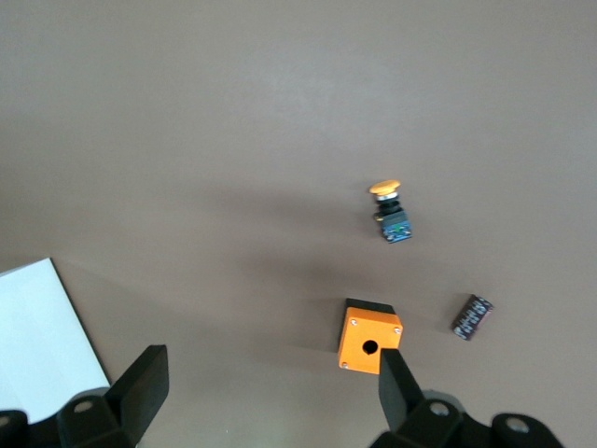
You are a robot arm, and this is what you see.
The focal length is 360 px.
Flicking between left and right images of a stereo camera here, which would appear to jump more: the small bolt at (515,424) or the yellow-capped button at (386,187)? The small bolt
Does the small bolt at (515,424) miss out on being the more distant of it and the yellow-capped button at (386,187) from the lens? Yes
